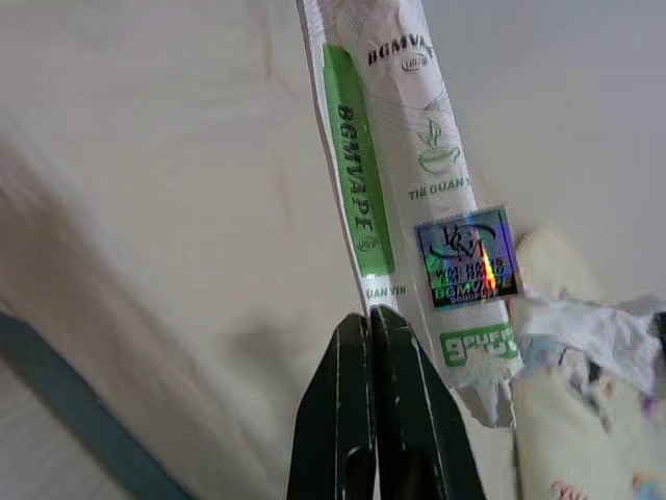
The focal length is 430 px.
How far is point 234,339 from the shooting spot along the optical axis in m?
0.43

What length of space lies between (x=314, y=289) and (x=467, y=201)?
15.92 inches

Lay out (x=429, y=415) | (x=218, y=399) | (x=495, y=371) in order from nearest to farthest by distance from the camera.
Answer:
(x=429, y=415)
(x=495, y=371)
(x=218, y=399)

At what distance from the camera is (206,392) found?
0.43 m

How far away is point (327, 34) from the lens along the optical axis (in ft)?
0.48

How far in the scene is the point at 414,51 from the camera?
0.451 ft

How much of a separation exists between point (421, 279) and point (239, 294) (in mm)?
342

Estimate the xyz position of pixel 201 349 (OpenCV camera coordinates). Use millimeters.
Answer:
(-139, 104, 431)

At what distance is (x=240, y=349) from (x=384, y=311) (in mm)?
339

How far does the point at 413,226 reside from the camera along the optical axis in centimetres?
13.2

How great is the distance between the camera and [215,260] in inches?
17.44

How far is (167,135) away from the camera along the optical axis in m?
0.48

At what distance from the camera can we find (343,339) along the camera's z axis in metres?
0.10

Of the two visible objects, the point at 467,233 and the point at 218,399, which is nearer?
the point at 467,233

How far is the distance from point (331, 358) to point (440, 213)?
6.2 centimetres

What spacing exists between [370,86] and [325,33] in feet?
0.09

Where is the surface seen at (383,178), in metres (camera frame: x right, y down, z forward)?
(0.015, -0.023, 0.140)

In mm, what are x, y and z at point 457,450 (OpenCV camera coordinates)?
(19, 33, 68)

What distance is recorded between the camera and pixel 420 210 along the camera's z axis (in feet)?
0.43

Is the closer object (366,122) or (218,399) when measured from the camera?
(366,122)

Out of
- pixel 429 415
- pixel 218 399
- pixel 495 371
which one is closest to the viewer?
pixel 429 415

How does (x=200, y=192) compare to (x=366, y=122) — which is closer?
(x=366, y=122)

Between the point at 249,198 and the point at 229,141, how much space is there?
0.289 ft
